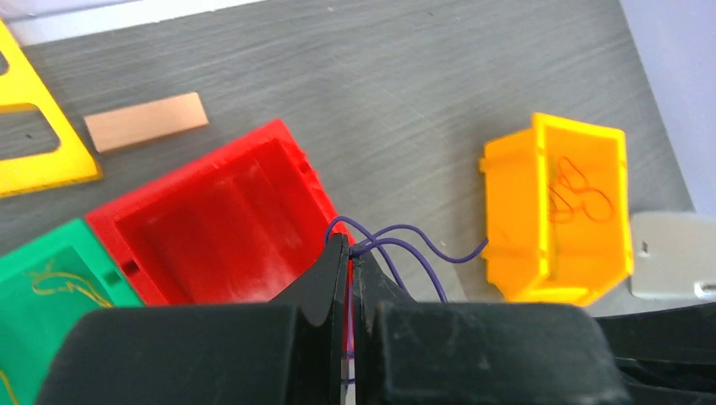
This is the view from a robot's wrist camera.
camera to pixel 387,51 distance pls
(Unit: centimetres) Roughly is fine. I'd say 35 centimetres.
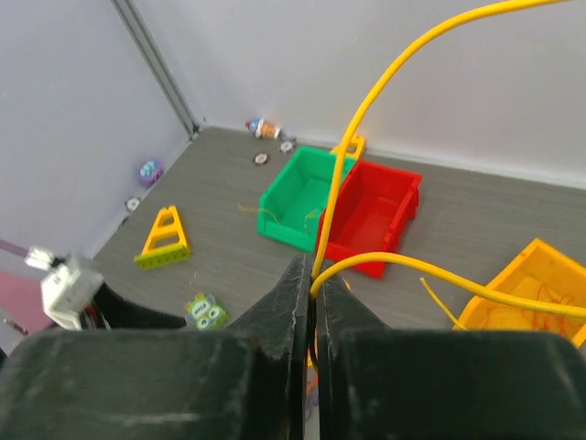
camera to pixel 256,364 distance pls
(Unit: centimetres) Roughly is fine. I'd say 4 centimetres.
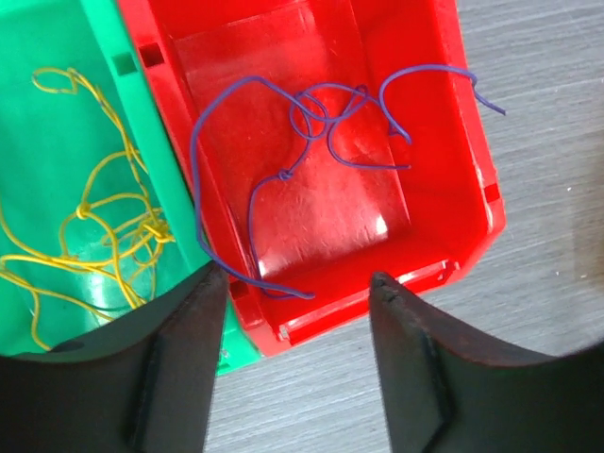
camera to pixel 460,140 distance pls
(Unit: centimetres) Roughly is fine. I'd say 17 centimetres.
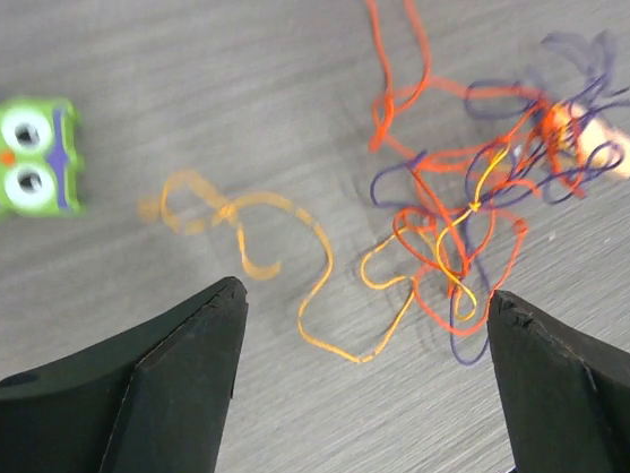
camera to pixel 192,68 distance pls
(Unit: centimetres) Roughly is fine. I'd say 25 centimetres.
